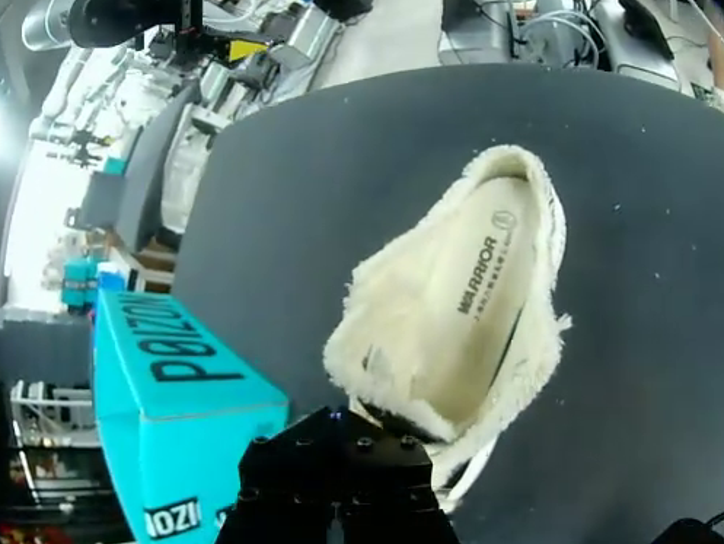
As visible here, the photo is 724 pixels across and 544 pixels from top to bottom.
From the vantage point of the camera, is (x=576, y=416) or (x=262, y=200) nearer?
(x=576, y=416)

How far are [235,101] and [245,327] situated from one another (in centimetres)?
265.9

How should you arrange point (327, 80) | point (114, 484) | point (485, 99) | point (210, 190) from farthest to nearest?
point (327, 80), point (210, 190), point (114, 484), point (485, 99)

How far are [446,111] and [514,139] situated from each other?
72 millimetres

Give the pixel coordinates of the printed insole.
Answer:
(478, 295)

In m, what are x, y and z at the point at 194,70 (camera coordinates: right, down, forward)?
(-1.875, -2.461, 2.675)

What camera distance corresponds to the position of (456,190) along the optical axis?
17.7cm

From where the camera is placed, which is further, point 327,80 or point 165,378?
point 327,80

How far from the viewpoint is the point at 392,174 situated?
271mm

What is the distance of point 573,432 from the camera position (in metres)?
0.15

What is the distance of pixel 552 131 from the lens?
0.622 feet

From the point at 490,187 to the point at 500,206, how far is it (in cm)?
1.3

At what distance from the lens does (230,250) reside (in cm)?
41.4

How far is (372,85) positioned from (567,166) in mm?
231

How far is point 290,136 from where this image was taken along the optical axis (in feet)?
1.25

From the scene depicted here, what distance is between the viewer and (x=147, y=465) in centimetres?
16.5

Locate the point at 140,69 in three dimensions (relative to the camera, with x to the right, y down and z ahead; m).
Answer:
(-2.438, -2.469, 2.285)

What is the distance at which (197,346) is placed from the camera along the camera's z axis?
0.33 m
